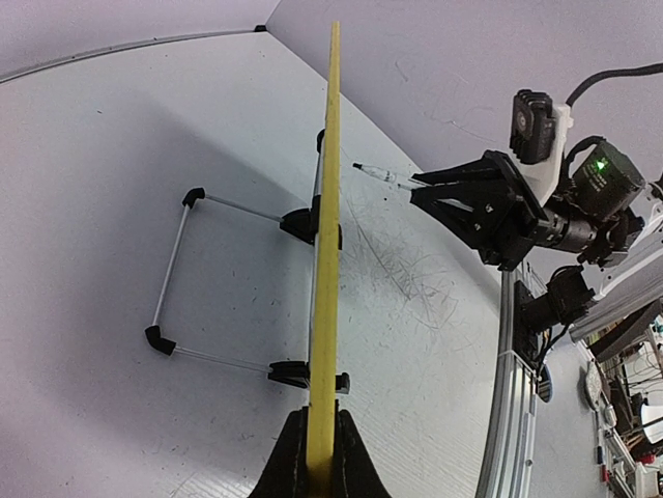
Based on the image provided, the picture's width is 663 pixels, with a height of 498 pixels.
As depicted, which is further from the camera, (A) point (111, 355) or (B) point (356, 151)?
(B) point (356, 151)

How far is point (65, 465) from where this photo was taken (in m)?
0.15

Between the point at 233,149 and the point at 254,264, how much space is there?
0.15m

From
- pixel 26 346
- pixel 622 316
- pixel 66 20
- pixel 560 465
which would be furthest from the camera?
pixel 622 316

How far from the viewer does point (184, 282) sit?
275 millimetres

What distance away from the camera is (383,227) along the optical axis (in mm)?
484

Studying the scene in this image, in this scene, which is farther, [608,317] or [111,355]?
[608,317]

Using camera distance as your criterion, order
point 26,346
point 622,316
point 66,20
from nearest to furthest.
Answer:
point 26,346, point 66,20, point 622,316

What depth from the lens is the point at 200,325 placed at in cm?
26.3

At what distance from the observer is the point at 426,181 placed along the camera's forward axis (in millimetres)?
275

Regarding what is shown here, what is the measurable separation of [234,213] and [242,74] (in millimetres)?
282

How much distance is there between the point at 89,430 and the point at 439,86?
0.71m

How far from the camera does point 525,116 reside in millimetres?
216

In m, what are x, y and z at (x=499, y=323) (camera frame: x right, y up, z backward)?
(0.305, -0.138, -0.544)

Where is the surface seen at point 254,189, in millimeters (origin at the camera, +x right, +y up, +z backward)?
(-75, 58, -381)

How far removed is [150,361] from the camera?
0.23 metres

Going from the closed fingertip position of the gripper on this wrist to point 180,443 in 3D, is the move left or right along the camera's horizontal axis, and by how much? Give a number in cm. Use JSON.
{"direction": "left", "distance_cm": 9.8}

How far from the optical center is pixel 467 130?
2.044 ft

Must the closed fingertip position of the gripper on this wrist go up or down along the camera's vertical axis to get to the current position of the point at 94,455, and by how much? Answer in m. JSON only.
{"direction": "down", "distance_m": 0.086}

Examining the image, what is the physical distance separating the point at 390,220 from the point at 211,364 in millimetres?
335

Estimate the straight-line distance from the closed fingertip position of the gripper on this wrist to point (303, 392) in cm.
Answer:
20.2

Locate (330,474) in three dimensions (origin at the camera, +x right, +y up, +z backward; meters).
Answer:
(0.002, -0.051, -0.066)

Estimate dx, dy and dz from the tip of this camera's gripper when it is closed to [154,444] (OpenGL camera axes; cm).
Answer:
(-11.4, -8.5, -10.0)

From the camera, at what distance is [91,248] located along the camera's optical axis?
24.0 cm

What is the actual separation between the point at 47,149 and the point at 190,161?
5.95 inches

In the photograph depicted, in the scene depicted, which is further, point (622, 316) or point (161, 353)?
point (622, 316)

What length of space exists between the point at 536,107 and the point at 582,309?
0.42 metres
